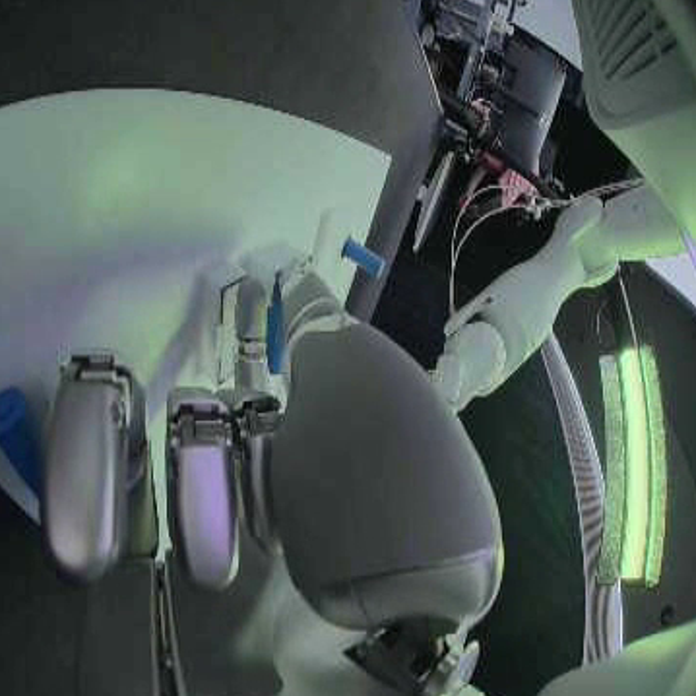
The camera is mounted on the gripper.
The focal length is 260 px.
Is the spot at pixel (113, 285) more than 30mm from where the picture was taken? yes
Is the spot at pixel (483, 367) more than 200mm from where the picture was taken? yes
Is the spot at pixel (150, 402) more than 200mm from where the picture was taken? no
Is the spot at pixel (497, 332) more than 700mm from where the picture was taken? no
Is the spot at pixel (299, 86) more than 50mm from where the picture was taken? yes
